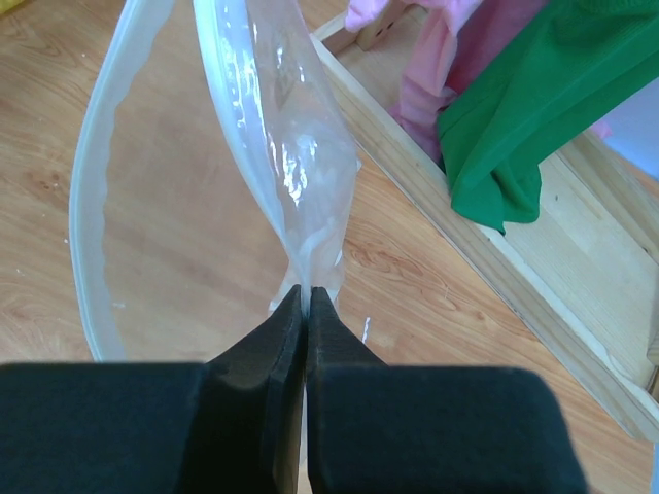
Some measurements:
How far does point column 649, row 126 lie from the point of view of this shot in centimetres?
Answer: around 55.6 centimeters
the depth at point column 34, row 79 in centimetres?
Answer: around 35.8 centimeters
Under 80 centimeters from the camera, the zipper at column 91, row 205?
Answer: yes
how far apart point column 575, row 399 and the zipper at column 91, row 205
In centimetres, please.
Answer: around 53.3 centimeters
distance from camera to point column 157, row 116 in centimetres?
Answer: around 38.4 centimeters
